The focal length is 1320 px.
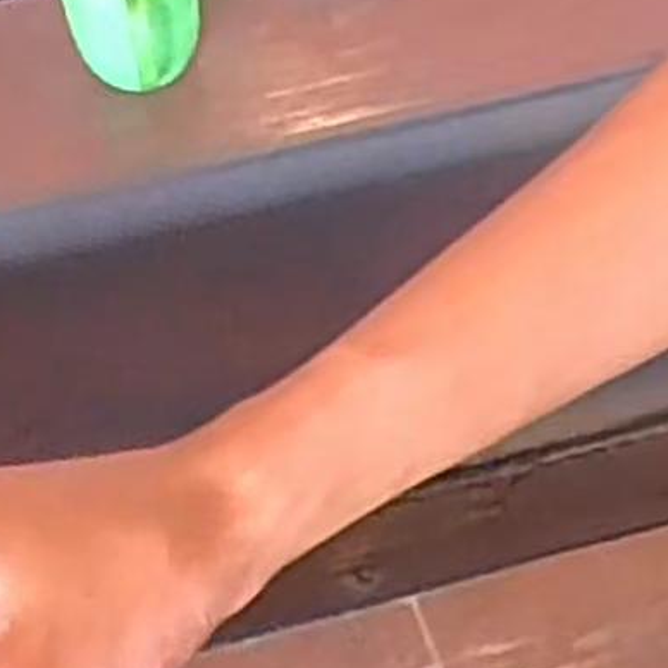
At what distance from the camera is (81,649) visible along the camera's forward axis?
27.0cm

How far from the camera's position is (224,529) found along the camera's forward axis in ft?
0.96

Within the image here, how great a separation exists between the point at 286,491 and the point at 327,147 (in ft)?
1.45

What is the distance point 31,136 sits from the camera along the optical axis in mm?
666

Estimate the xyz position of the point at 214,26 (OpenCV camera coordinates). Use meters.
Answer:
(-0.068, -0.174, 0.745)

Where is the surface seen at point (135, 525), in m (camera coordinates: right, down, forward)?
(-0.043, 0.042, 0.286)

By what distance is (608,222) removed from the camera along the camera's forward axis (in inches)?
12.75

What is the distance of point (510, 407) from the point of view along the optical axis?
0.33 meters

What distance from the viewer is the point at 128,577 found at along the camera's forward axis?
0.919ft

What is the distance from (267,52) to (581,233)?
0.45 metres

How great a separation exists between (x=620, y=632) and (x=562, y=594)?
2.5 cm

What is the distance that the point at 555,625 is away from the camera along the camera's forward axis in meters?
0.49

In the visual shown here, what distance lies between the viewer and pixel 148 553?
0.28 metres

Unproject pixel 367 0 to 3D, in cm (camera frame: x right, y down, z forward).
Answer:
(1.9, -19.3, 77.0)

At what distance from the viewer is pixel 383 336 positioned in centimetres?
31.1
